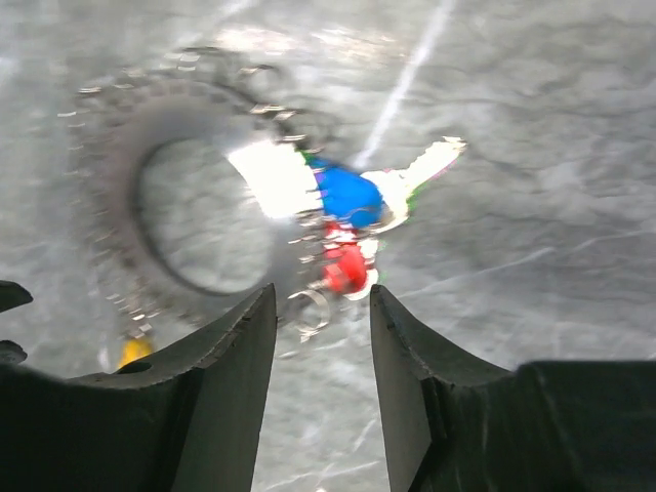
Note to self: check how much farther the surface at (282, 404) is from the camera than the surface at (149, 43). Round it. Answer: About 5 centimetres.
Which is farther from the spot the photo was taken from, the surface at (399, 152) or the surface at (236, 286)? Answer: The surface at (236, 286).
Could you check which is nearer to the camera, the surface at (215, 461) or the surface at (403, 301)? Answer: The surface at (215, 461).
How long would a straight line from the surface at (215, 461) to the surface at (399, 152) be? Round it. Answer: About 13 centimetres.
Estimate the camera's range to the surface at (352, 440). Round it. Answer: About 23 centimetres.
